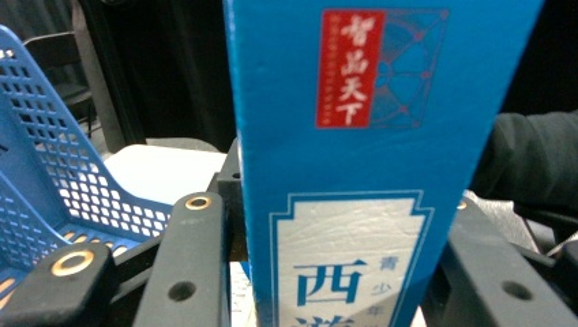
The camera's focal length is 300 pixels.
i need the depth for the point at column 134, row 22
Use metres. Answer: about 1.35m
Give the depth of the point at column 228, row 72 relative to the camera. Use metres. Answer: about 1.35m
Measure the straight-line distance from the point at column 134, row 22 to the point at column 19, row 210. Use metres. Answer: about 1.35m
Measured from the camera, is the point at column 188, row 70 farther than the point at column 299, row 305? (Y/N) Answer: Y
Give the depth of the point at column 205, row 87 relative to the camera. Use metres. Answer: about 1.41m
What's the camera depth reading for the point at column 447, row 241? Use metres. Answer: about 0.06m
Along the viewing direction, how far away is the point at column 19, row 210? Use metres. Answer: about 0.29m
